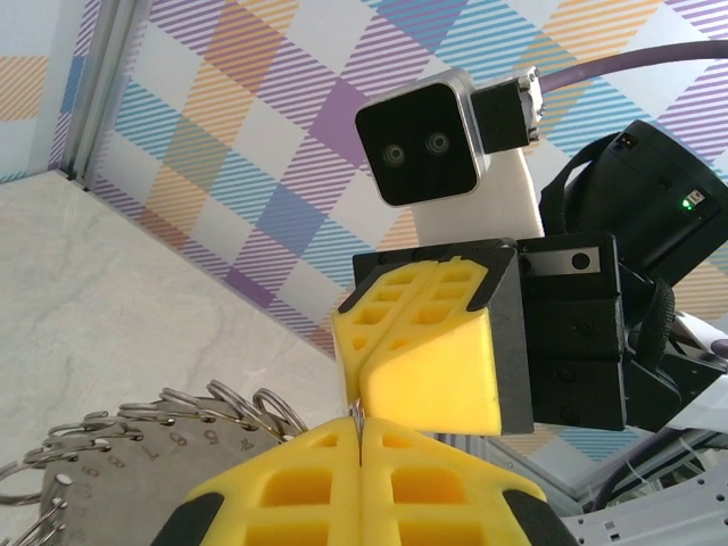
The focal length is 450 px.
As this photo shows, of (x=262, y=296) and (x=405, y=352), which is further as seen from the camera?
(x=262, y=296)

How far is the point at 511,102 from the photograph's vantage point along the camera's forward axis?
15.2cm

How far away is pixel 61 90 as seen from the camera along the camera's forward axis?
0.611 metres

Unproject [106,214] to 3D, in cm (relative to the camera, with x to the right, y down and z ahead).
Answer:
(-37.1, -8.9, 65.6)

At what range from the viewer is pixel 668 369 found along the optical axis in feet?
0.785

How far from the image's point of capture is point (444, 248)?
17.1 centimetres

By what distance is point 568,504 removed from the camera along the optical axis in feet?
2.485

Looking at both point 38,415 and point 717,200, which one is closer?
point 717,200

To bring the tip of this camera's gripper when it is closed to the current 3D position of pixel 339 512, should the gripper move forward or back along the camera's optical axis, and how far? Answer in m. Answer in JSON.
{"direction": "back", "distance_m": 0.034}

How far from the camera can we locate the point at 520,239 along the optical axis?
0.561ft

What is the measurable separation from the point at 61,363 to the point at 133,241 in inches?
9.20

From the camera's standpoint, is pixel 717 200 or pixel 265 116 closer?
pixel 717 200

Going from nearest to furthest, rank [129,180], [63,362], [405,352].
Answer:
[405,352], [63,362], [129,180]

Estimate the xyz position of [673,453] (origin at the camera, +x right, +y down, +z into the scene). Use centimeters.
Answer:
(48.7, 27.5, 68.0)

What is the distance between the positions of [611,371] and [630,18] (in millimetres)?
517

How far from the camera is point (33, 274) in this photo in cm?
51.5

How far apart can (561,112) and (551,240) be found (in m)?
0.467

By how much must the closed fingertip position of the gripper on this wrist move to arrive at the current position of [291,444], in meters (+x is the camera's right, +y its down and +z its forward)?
(-0.012, -0.005, -0.014)

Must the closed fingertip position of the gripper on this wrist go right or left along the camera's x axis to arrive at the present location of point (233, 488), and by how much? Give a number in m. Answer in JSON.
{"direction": "left", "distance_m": 0.019}

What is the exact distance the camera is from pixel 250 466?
0.071m

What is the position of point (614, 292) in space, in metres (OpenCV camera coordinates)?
(0.088, 0.006, 0.152)

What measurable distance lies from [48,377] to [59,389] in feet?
0.060

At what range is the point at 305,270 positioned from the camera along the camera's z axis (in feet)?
2.382

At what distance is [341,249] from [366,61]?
10.56 inches

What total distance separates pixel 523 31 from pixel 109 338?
1.970ft

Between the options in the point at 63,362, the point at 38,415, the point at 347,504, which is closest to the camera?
the point at 347,504

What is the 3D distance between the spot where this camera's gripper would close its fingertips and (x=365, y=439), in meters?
0.014
